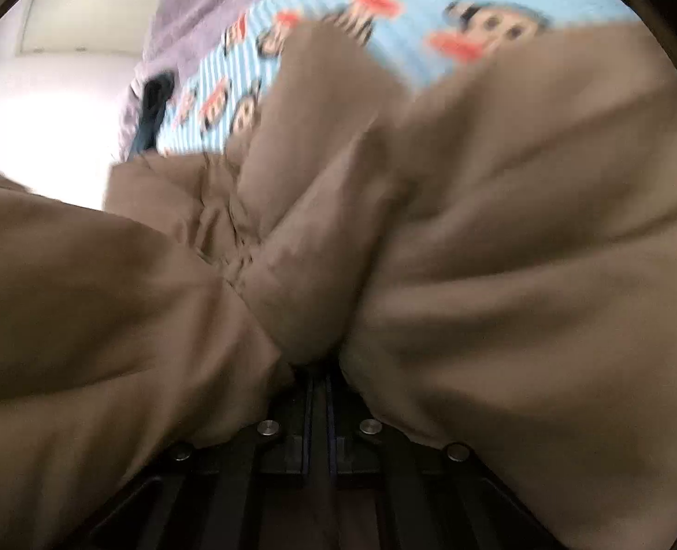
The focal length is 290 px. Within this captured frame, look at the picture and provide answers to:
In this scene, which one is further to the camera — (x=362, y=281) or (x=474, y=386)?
(x=362, y=281)

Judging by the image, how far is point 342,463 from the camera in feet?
0.210

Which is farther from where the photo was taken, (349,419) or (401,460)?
(349,419)

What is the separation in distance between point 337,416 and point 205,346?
0.047m

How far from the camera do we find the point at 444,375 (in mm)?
71

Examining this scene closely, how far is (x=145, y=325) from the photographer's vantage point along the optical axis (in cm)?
7.0

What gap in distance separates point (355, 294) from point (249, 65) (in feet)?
1.149

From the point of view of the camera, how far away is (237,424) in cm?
7.5

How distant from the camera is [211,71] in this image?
354 mm

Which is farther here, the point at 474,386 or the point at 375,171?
the point at 375,171

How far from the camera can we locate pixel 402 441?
6.9 cm

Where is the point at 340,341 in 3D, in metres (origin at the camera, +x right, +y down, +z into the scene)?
(0.001, 0.024, 0.101)

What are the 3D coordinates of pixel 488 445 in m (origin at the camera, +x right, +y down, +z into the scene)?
(0.043, 0.046, 0.060)

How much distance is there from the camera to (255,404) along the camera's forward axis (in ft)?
0.264

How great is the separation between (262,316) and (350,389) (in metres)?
0.041

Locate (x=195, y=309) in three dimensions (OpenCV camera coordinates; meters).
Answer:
(-0.045, 0.010, 0.082)

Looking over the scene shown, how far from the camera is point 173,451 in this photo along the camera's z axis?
0.194 feet

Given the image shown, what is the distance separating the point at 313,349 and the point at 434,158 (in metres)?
0.075

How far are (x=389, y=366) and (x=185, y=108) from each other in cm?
55.5

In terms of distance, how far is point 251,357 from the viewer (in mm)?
86

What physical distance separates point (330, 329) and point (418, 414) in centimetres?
4.1
